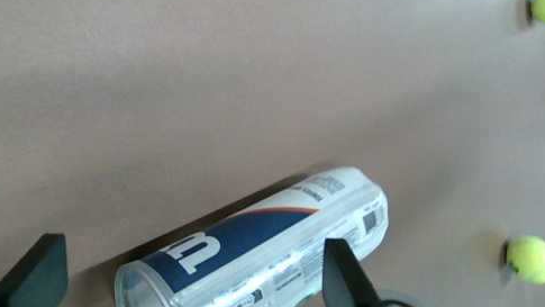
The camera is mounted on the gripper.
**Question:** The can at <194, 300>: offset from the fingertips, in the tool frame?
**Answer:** left: 0.2 inches, down: 2.1 inches, forward: 2.5 inches

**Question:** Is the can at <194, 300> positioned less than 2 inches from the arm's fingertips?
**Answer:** no

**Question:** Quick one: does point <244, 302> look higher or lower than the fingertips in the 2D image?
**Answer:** lower

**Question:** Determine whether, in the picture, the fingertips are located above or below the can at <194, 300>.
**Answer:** above

